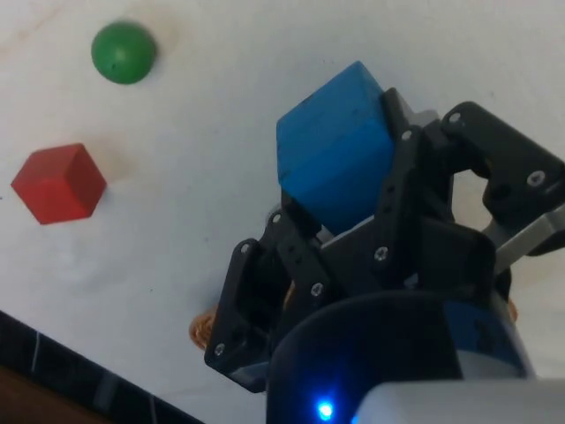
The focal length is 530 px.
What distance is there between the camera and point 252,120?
453mm

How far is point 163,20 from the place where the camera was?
397mm

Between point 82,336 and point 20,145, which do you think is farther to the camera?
point 82,336

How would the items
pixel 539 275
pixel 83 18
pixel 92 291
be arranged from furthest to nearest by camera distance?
pixel 92 291, pixel 539 275, pixel 83 18

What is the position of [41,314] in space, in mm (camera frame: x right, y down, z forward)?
(-295, 113, 661)

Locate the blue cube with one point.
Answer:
[335, 158]

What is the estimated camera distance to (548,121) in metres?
0.442

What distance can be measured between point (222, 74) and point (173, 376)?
0.475 m

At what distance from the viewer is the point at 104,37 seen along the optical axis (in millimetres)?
373

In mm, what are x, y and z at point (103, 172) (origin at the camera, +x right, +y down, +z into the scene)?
(-167, -45, 500)

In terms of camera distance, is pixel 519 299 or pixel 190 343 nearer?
pixel 519 299

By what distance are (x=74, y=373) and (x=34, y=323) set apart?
0.823 ft

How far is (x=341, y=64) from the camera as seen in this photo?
0.414m

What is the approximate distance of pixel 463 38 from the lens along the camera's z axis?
396 millimetres

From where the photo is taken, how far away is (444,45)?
0.401 m

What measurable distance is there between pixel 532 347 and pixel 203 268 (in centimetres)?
40.9

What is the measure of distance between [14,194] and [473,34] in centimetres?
43.5

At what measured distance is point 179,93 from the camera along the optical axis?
0.438 m
